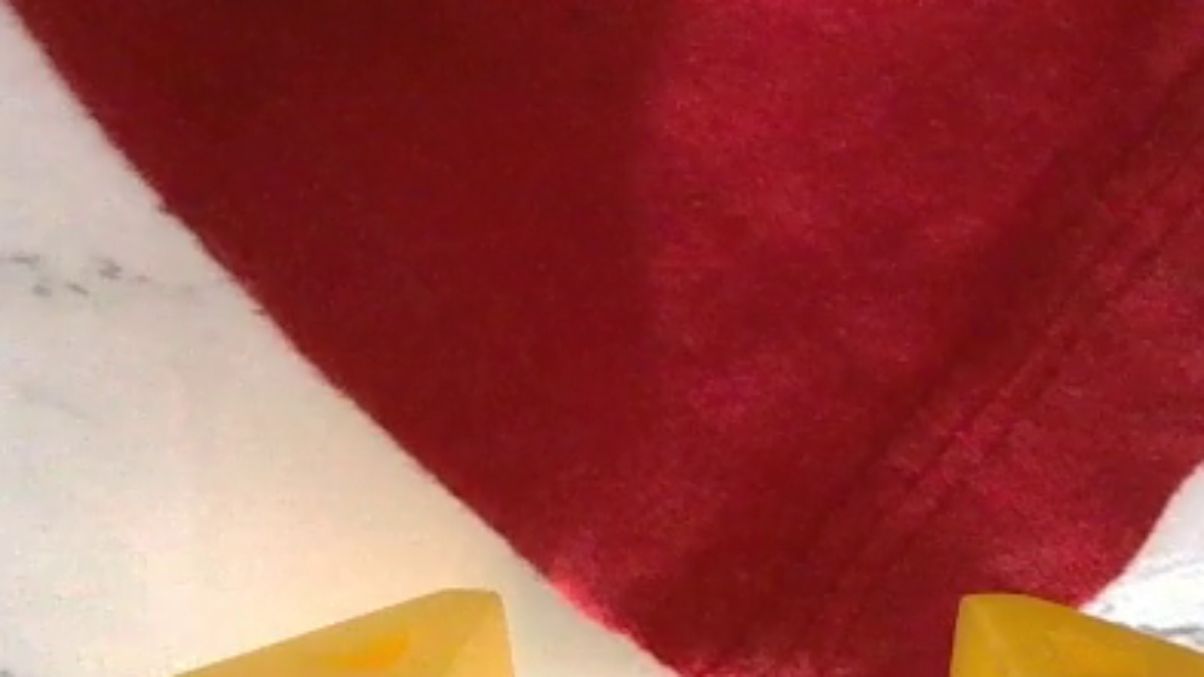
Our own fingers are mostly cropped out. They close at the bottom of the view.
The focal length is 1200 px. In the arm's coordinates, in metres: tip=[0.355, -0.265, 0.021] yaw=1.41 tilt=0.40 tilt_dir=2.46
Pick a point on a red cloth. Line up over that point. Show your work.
Red cloth: pixel (804, 44)
Spot straight below the gripper: (726, 638)
Offset right in the image ~ 0.006 m
Offset up in the image ~ 0.048 m
Image right, in the arm's axes = (cos(yaw), sin(yaw)) = (cos(1.41), sin(1.41)) = (0.160, 0.987)
Image up, in the arm's axes = (-sin(yaw), cos(yaw)) = (-0.987, 0.160)
Move = offset right * image right + offset up * image up = 0.006 * (0.160, 0.987) + 0.048 * (-0.987, 0.160) = (-0.046, 0.014) m
Target = tip + move = (0.355, -0.265) + (-0.046, 0.014) = (0.309, -0.251) m
Distance to move = sqrt((-0.046)**2 + 0.014**2) = 0.048 m
Lined up before moving (within 0.02 m)? 0.048 >= 0.02, so no
